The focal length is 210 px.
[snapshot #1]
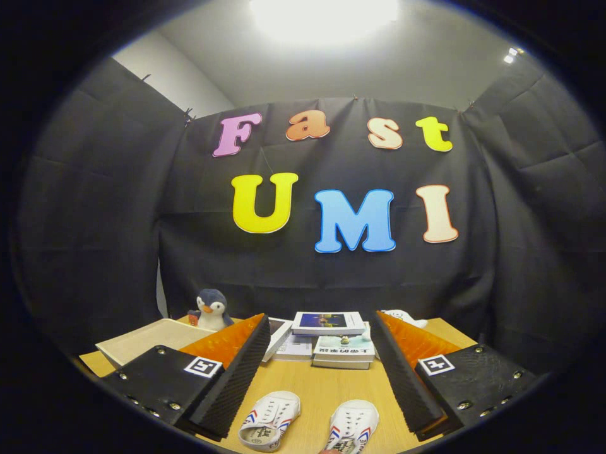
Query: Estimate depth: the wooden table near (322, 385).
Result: 36.8 centimetres
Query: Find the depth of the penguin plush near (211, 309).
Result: 57.7 centimetres
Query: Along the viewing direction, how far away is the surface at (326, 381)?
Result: 38.7 centimetres
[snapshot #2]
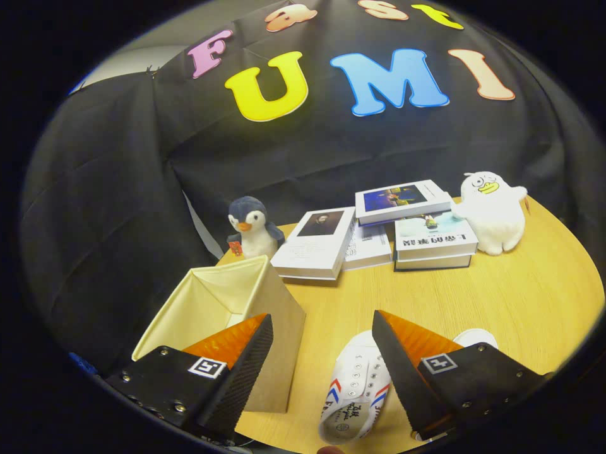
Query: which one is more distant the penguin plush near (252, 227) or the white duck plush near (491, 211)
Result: the penguin plush
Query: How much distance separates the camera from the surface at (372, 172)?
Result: 70.1 centimetres
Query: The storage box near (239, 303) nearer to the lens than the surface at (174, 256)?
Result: yep
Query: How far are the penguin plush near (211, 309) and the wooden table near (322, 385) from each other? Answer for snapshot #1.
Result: 42.6 centimetres
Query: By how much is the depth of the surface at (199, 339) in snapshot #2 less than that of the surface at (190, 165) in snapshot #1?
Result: 75.8 centimetres
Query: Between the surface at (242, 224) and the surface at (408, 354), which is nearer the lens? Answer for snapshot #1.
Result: the surface at (408, 354)
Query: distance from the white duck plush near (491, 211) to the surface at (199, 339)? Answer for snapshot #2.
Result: 67.6 centimetres
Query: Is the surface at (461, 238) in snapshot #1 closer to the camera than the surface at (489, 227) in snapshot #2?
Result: nope
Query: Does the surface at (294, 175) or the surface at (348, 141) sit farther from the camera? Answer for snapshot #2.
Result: the surface at (294, 175)
